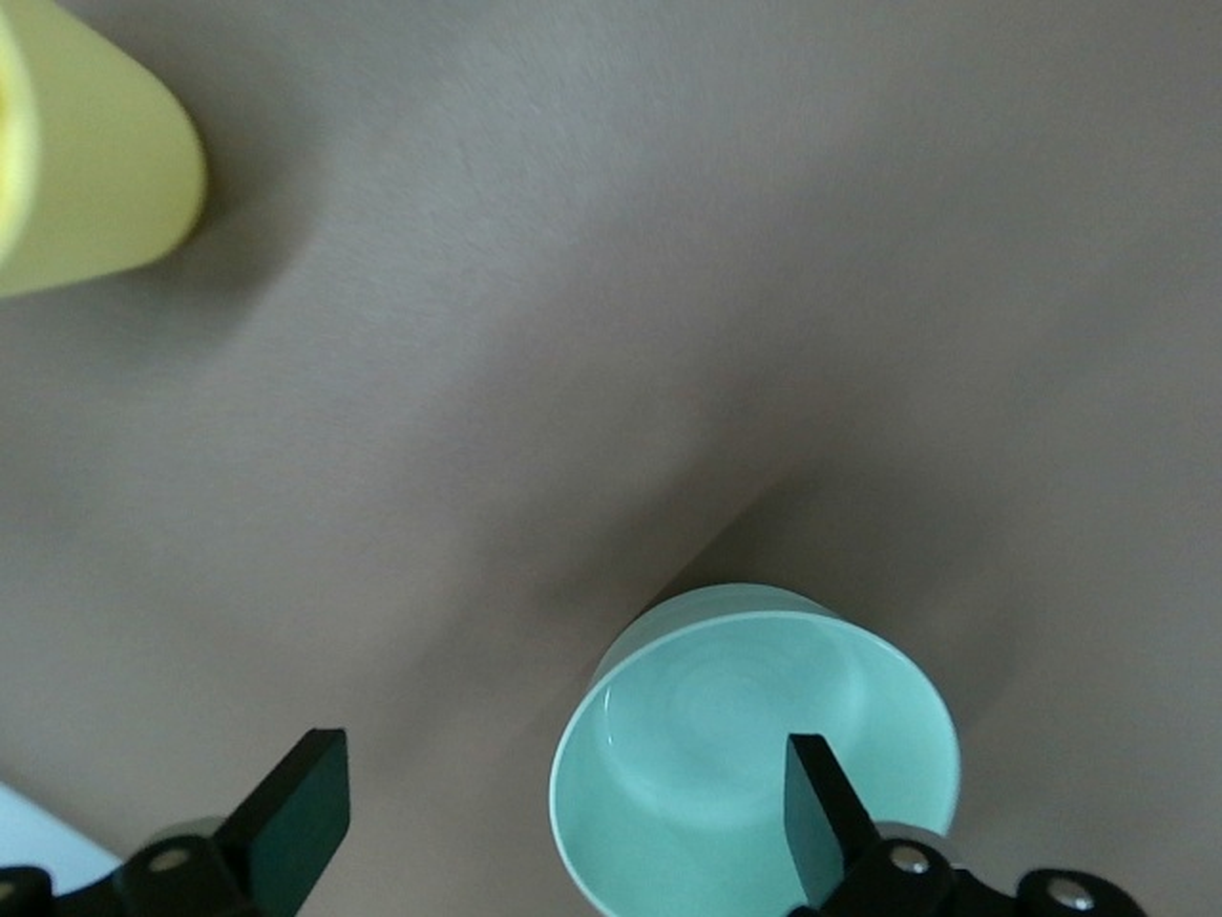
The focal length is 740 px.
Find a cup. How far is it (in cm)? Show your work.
Location: (100, 148)
Edge pixels: (103, 39), (103, 274)
Apparent size = 274 - 39 = 235 px
Actual size ≈ 5.0 cm
Distance from the camera = focal length * actual size / apparent size = 740 * 5.0 / 235 = 15.7 cm
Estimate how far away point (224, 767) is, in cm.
25.4
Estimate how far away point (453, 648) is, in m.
0.244
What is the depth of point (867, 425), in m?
0.228
